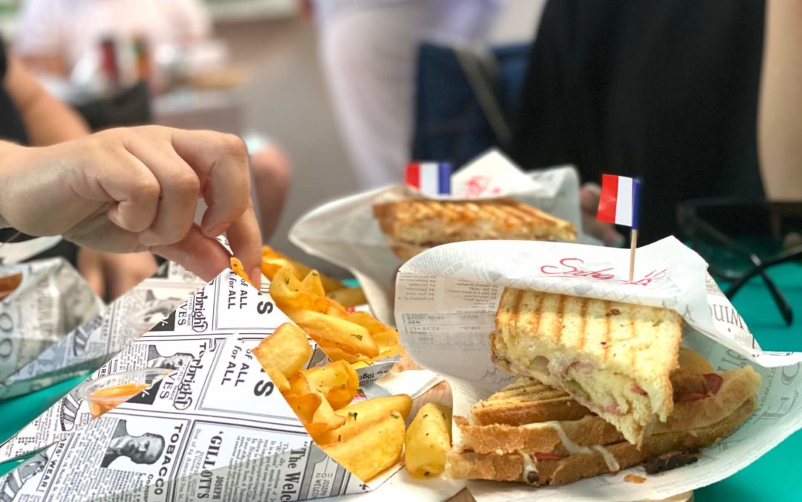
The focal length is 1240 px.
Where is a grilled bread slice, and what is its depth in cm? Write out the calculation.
Pixel: (592, 456)
Opposite edges: (451, 475), (754, 408)
Size in the image = √((754 − 451)² + (475 − 408)²) = 310 px
Real size ≈ 12.2 cm
Depth = focal length × real size / size in the image = 1240 × 12.2 / 310 = 48.8 cm
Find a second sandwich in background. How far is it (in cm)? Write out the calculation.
Pixel: (464, 222)
Opposite edges: (379, 224), (572, 224)
Size in the image = 572 − 379 = 193 px
Real size ≈ 11.7 cm
Depth = focal length × real size / size in the image = 1240 × 11.7 / 193 = 75.2 cm
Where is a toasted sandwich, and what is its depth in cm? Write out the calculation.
Pixel: (592, 435)
Opposite edges: (448, 454), (754, 407)
Size in the image = √((754 − 448)² + (454 − 407)²) = 310 px
Real size ≈ 12.2 cm
Depth = focal length × real size / size in the image = 1240 × 12.2 / 310 = 48.8 cm
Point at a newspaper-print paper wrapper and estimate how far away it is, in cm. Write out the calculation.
Pixel: (369, 244)
Opposite edges: (307, 251), (575, 172)
Size in the image = √((575 − 307)² + (251 − 172)²) = 279 px
Real size ≈ 17.9 cm
Depth = focal length × real size / size in the image = 1240 × 17.9 / 279 = 79.6 cm
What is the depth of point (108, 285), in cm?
81.8
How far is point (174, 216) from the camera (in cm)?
53.7
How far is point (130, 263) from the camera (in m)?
0.809
